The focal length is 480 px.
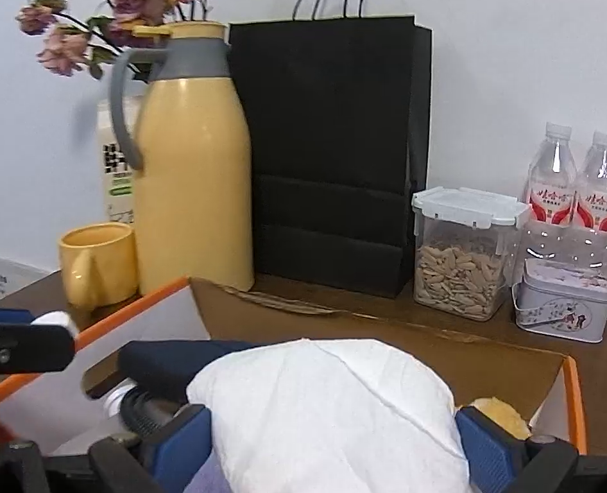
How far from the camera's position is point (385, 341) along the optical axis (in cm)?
35.4

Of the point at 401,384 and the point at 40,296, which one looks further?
the point at 40,296

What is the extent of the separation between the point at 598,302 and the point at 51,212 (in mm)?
1047

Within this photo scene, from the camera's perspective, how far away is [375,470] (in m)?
0.112

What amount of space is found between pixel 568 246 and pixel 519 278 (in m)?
0.078

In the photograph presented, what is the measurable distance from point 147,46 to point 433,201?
0.399 metres

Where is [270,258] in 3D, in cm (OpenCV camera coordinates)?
(-4.3, 1.5, 62.4)

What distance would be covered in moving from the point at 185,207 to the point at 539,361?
368mm

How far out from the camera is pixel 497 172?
0.582m

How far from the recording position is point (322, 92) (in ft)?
1.780

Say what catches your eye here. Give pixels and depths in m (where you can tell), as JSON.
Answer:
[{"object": "cap", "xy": [51, 318]}, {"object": "box", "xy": [575, 415], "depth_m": 0.230}, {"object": "yellow plush toy", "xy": [497, 411]}]

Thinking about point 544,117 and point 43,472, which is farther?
point 544,117

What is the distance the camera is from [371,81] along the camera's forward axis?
0.507 meters

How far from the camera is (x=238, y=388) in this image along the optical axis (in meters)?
0.139

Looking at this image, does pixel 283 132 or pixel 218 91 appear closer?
pixel 218 91

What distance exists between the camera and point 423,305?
53.9 centimetres

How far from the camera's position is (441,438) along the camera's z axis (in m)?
0.119

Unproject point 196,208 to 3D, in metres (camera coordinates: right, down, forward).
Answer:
(-0.113, -0.041, 0.496)
